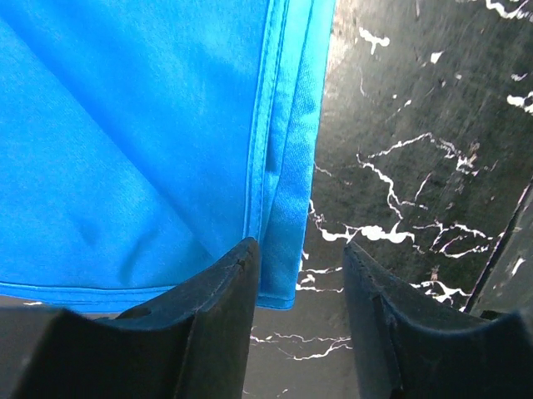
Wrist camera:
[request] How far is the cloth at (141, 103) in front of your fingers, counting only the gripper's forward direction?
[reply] About 46 mm.
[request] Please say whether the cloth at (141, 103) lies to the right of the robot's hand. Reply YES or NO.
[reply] NO.
